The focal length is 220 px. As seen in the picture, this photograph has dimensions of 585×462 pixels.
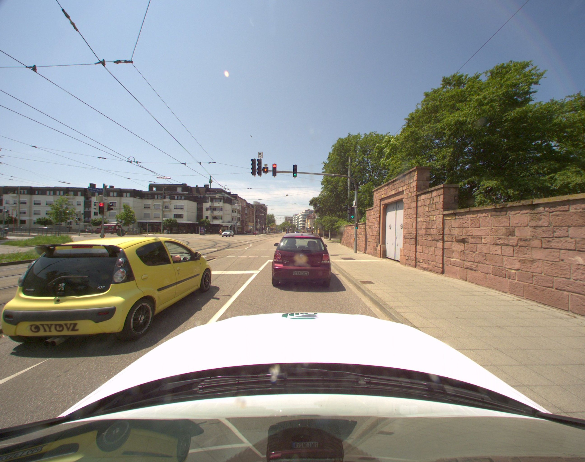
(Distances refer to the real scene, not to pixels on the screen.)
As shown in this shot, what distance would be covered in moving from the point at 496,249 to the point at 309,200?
24.3m

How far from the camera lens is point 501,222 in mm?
4945

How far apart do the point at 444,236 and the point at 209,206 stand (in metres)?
71.6

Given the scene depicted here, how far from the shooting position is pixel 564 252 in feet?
12.4

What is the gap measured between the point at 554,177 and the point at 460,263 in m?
8.94

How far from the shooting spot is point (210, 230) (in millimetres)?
70910

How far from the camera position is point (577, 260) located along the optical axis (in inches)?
141

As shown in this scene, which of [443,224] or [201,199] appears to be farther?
[201,199]

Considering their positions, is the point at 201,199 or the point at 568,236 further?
the point at 201,199

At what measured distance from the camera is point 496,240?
16.7ft

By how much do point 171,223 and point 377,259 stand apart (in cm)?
6242

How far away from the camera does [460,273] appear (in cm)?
618

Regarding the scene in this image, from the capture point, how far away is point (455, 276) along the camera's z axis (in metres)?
6.35

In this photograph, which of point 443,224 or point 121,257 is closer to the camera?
point 121,257

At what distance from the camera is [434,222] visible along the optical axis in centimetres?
731

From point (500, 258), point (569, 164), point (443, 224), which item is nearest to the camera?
point (500, 258)

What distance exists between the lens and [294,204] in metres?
58.6

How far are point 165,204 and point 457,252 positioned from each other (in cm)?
7417

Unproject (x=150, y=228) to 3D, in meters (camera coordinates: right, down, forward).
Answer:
(-43.24, -0.28, 64.97)

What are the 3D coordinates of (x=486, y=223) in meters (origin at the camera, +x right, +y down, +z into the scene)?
(4.63, -0.15, 5.33)

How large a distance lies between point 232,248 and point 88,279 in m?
15.5

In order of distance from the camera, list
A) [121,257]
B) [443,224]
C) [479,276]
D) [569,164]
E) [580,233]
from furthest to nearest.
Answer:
[569,164]
[443,224]
[479,276]
[580,233]
[121,257]

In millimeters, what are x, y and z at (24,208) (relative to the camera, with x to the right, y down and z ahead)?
(-76717, -5901, 61697)
